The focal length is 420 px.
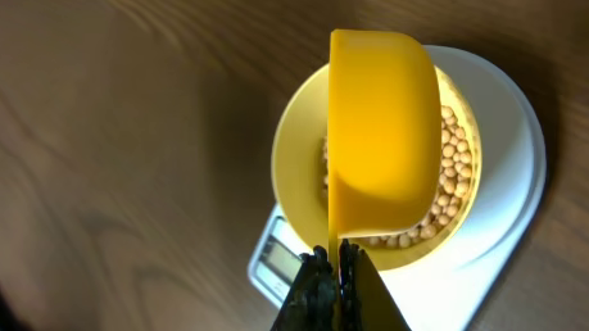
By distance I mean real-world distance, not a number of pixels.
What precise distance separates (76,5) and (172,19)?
20.0 cm

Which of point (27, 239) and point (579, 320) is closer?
point (579, 320)

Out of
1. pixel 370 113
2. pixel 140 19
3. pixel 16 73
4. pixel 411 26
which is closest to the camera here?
pixel 370 113

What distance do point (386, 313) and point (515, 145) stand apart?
0.191m

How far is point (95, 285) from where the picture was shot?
46.3 centimetres

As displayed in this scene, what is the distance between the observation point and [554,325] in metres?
0.235

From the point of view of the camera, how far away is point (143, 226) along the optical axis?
0.435m

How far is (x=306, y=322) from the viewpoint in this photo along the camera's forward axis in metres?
0.065

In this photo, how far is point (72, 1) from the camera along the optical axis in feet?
1.848

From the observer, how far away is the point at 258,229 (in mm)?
357

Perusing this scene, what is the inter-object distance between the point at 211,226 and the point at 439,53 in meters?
0.247

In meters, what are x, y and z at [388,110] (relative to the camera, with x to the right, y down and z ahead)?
(0.024, -0.014, 0.103)

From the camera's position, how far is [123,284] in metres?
0.439

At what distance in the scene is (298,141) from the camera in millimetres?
254

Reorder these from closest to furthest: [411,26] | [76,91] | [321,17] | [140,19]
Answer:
1. [411,26]
2. [321,17]
3. [140,19]
4. [76,91]

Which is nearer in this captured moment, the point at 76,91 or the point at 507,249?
the point at 507,249

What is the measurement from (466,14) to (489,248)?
0.162 metres

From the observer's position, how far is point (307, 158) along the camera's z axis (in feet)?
0.843

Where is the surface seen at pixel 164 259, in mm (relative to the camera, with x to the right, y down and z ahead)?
(-122, 89, 412)

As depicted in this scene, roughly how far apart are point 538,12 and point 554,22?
13 millimetres

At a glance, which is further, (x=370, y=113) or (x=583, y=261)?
(x=583, y=261)

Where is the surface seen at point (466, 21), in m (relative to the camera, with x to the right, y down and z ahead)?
(0.121, -0.102, 0.279)

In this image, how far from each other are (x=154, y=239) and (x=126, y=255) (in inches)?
1.74
